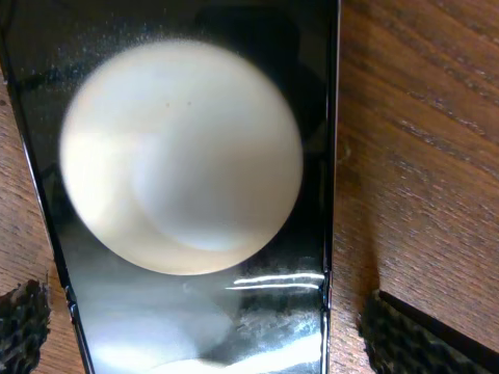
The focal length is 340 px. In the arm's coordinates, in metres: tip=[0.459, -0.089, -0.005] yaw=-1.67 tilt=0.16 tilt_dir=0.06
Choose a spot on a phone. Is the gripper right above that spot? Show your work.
Phone: pixel (237, 318)
Spot straight below the gripper: (209, 290)
Gap right in the image ≈ 0.009 m
Gap up in the image ≈ -0.010 m
Image right, in the arm's axes = (cos(yaw), sin(yaw)) = (cos(-1.67), sin(-1.67)) = (-0.099, -0.995)
Image up, in the arm's axes = (-sin(yaw), cos(yaw)) = (0.995, -0.099)
Move = gap right × image right + gap up × image up = 0.009 × (-0.099, -0.995) + (-0.010) × (0.995, -0.099) = (-0.011, -0.008) m
Target = tip + move = (0.459, -0.089) + (-0.011, -0.008) = (0.448, -0.097) m
Length of the move = √((-0.011)² + (-0.008)²) = 0.014 m
Lined up (within 0.02 m)? 0.014 < 0.02, so yes
